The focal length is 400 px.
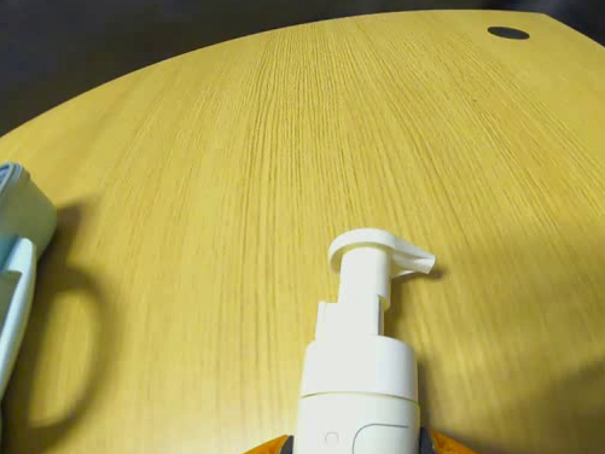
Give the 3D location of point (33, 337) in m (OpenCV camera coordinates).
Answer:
(-0.181, 0.071, 0.200)

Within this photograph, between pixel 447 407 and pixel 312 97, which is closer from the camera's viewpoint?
pixel 447 407

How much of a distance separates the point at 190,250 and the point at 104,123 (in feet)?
0.970

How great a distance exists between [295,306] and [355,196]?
0.269ft

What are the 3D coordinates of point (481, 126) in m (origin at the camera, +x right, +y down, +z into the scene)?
(0.122, -0.086, 0.247)

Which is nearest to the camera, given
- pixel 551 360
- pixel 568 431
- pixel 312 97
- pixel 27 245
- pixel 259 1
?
pixel 568 431

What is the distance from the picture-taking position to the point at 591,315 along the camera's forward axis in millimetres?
139

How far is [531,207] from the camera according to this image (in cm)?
19.0

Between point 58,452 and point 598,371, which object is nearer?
point 598,371

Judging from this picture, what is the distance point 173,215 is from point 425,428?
0.202m

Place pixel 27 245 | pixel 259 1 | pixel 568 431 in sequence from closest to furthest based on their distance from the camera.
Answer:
pixel 568 431
pixel 27 245
pixel 259 1

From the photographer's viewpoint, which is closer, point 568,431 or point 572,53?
point 568,431

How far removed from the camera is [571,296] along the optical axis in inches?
5.85

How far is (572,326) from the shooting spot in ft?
0.454

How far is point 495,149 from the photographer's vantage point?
0.747ft

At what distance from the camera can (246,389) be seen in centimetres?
15.2

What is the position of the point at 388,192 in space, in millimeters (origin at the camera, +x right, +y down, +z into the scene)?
(48, -23, 217)

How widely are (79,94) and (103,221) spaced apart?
49.8cm

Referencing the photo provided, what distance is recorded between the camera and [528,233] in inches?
7.02

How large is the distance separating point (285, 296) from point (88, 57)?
629 millimetres

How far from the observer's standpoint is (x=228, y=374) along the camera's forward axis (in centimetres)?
15.9

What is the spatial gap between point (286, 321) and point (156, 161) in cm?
20.2

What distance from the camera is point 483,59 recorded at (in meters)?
0.326
